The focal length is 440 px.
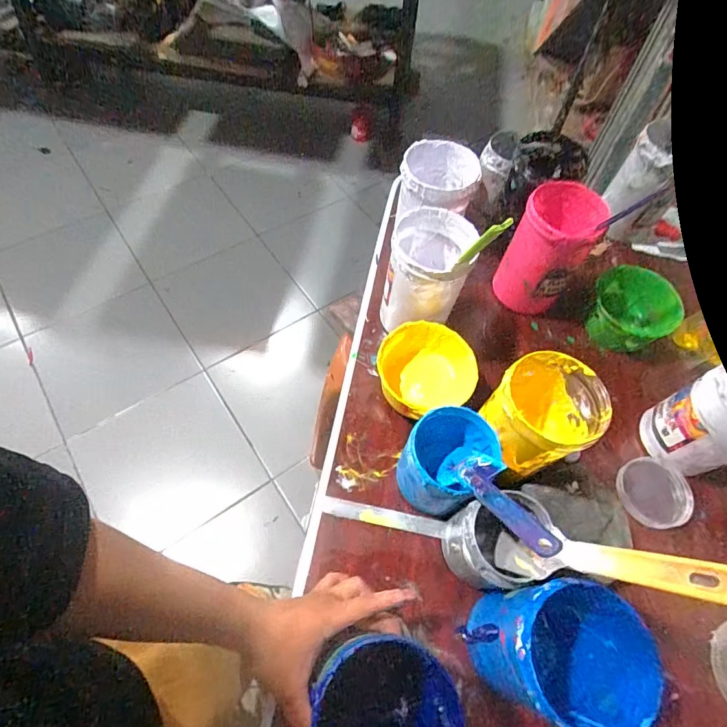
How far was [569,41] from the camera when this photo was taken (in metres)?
2.04

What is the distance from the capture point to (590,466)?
0.52 meters

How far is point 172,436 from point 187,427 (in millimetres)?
48

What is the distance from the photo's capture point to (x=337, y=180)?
5.540ft

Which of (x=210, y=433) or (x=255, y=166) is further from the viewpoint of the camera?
(x=255, y=166)

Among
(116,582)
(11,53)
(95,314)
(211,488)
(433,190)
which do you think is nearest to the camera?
(116,582)

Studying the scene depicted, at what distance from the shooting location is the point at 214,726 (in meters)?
0.44

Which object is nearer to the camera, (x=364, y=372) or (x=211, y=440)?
(x=364, y=372)

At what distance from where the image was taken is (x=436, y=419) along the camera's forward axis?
0.45 m

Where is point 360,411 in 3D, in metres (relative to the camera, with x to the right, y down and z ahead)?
(-0.004, 0.060, 0.554)

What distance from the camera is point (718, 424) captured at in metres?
0.45

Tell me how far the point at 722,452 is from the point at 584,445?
0.20 meters

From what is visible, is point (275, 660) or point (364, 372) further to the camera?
point (364, 372)

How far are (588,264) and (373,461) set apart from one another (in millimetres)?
508

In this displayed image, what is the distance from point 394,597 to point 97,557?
0.754 feet

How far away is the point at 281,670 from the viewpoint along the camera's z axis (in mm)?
335

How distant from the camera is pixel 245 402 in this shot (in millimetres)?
1346

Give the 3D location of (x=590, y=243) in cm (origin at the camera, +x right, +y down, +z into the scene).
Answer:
(26.6, -14.1, 51.7)

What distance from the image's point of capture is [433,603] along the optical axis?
0.45 meters

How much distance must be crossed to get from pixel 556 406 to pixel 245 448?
1.03 metres

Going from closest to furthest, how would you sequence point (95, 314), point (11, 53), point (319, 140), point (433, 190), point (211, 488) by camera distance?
point (433, 190) < point (211, 488) < point (95, 314) < point (11, 53) < point (319, 140)

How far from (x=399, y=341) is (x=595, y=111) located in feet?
6.15

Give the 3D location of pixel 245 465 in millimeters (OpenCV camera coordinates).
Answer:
(-351, 303, 1309)
